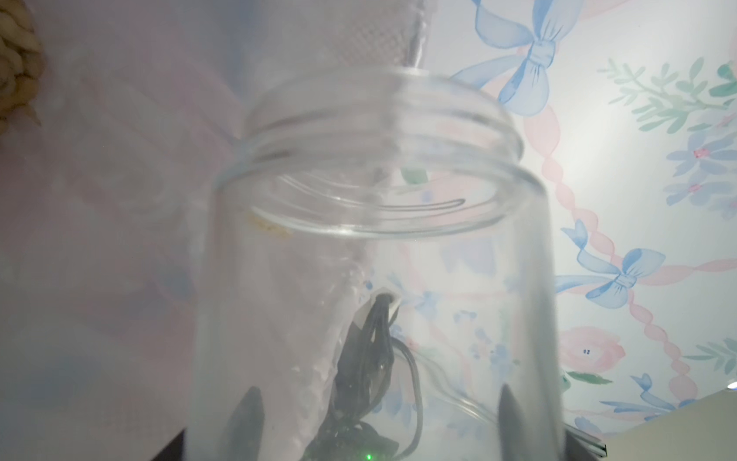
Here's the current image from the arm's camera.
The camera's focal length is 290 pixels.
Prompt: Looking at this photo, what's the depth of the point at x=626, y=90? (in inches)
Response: 13.8 inches

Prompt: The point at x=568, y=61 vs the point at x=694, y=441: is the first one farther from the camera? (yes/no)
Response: no

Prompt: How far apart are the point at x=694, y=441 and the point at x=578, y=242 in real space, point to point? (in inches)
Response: 20.8 inches

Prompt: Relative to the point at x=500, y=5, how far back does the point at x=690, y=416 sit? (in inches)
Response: 10.3 inches

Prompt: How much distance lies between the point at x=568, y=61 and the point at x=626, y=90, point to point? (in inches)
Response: 3.0 inches

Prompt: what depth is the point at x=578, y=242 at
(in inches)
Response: 19.3 inches

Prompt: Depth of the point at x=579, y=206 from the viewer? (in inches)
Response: 17.9 inches

